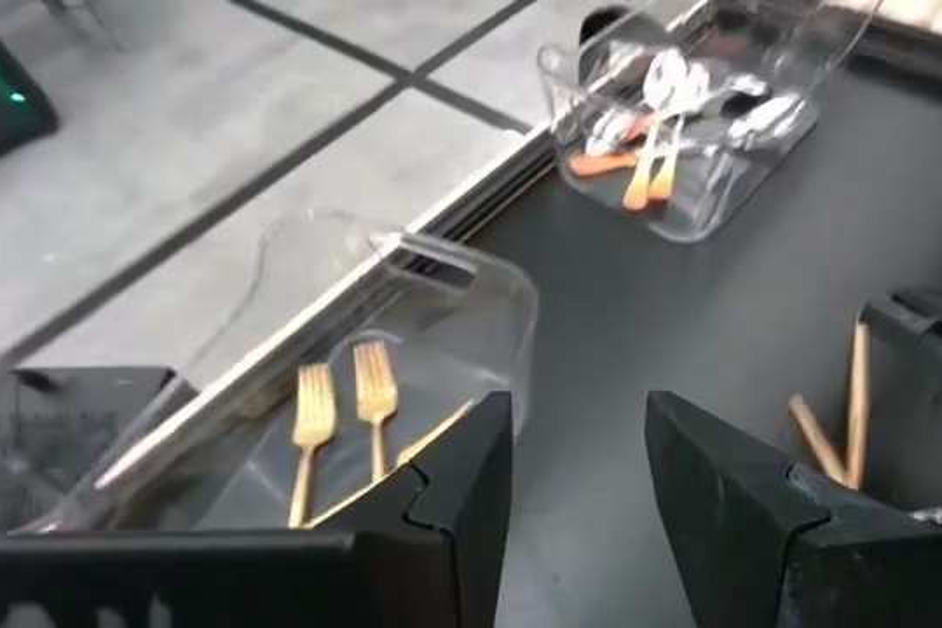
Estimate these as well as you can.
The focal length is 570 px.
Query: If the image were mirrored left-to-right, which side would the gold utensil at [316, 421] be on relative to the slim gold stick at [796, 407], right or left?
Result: Right
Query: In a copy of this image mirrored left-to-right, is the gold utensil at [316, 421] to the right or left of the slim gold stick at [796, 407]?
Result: Right
